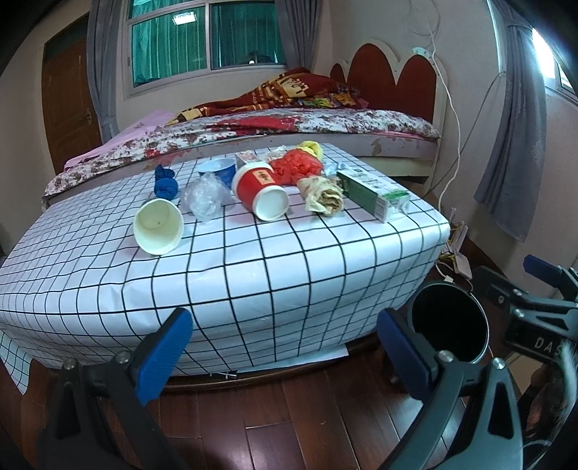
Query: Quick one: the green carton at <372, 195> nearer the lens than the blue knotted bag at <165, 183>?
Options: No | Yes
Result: Yes
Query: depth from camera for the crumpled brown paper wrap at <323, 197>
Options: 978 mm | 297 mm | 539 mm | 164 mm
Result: 297 mm
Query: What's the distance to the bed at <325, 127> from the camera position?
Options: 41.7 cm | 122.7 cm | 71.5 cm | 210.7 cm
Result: 71.5 cm
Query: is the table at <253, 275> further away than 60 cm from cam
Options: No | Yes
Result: No
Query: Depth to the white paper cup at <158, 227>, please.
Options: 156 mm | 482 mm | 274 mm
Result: 274 mm
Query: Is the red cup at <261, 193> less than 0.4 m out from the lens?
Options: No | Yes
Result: Yes
